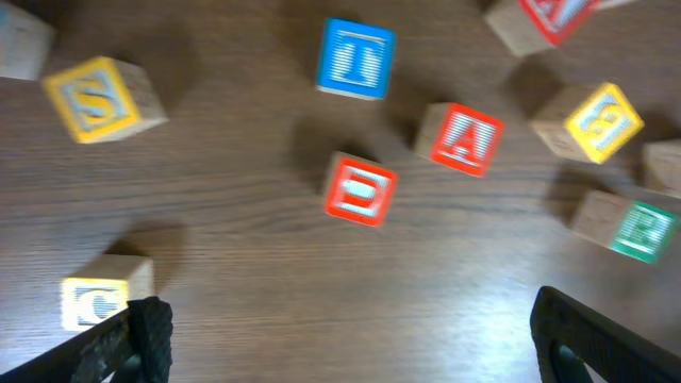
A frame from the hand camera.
Suppose a robot drags the yellow cube at (102, 96) a little to the left. Relative to the image, is that away from the centre or toward the centre?
A) toward the centre B) away from the centre
Answer:
B)
Cutting a strip off one side of this photo to lose the red-lettered cube at (360, 181) but keep the yellow cube at (102, 96), which side should I cut, right or left?
A) left B) right
Answer:
B)
If you reflected this image in a mirror held along its bottom edge, would the reflection show the red-lettered cube at (360, 181) to the left or right of the yellow block at (603, 122)?
A) left B) right
Answer:
A)
